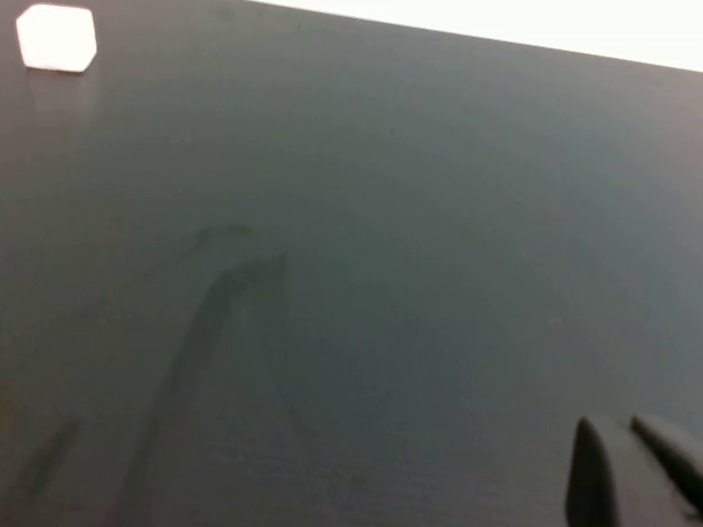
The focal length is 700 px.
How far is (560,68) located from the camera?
534mm

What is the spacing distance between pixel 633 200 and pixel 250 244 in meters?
0.222

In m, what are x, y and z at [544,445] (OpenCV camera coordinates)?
(0.068, 0.065, 0.251)

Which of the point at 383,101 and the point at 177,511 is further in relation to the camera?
the point at 383,101

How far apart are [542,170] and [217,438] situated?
0.864ft

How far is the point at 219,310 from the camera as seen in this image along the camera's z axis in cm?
27.9

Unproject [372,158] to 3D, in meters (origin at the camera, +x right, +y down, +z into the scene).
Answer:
(0.012, -0.059, 0.392)

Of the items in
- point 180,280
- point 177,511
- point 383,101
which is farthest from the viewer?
point 383,101

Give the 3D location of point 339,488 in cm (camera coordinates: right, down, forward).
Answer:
(-0.4, 7.2, 22.4)

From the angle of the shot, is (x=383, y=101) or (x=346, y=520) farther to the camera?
(x=383, y=101)

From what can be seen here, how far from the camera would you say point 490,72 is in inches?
20.10

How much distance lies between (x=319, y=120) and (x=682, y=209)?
0.698 feet

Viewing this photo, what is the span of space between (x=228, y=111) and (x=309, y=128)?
0.048 metres

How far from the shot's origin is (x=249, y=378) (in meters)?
0.254

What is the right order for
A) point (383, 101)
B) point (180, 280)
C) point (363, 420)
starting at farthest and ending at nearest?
point (383, 101) > point (180, 280) > point (363, 420)

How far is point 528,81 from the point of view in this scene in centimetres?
50.8

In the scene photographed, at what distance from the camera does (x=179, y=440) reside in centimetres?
22.8

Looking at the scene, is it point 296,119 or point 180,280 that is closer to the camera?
point 180,280

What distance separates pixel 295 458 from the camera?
9.05 inches

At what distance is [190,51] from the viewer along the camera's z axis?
462mm

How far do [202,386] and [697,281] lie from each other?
0.805 feet

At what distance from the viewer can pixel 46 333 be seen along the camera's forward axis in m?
0.256

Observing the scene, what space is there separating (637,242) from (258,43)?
283 millimetres
